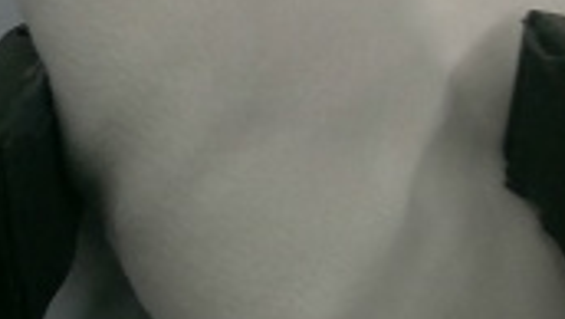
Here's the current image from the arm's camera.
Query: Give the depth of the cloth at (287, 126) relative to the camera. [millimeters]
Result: 84 millimeters
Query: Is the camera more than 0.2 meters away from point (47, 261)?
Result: no
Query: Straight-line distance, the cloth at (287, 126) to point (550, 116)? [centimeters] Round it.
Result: 3 centimeters
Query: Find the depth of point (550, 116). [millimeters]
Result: 86 millimeters
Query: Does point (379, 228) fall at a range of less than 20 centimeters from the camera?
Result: yes
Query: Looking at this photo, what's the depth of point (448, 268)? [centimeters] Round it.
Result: 9 centimeters
